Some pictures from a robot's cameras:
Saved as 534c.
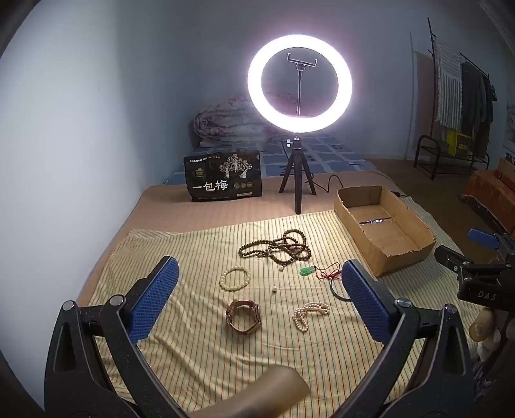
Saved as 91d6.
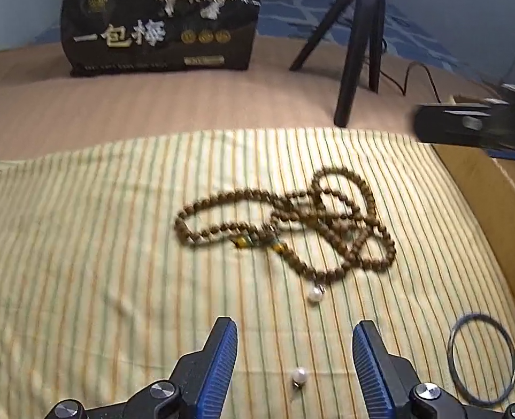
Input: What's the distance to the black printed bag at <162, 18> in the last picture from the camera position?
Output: 0.322 m.
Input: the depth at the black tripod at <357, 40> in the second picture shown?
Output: About 0.297 m.
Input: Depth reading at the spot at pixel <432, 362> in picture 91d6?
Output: I'd say 0.171 m.
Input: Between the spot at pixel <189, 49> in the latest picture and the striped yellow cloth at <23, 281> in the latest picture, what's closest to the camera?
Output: That would be the striped yellow cloth at <23, 281> in the latest picture.
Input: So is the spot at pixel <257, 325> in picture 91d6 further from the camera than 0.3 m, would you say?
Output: no
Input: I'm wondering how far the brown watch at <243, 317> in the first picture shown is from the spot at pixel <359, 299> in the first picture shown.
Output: Around 0.264 m, point to point.
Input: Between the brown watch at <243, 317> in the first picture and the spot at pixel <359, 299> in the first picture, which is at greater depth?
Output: The brown watch at <243, 317> in the first picture is farther.
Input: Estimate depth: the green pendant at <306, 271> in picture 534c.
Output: Depth: 0.360 m.
